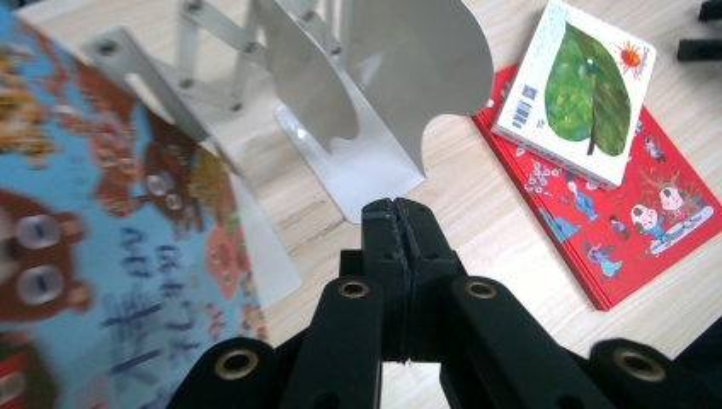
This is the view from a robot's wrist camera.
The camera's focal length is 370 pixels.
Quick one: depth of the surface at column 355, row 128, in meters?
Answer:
About 0.236 m.
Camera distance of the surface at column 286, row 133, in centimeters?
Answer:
About 34.8 cm.
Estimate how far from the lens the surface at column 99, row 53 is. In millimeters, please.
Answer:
About 191 mm.
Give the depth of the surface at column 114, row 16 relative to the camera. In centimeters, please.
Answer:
About 36.4 cm.
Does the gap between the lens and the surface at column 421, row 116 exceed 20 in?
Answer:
No.
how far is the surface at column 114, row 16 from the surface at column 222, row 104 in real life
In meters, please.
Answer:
About 0.188 m.
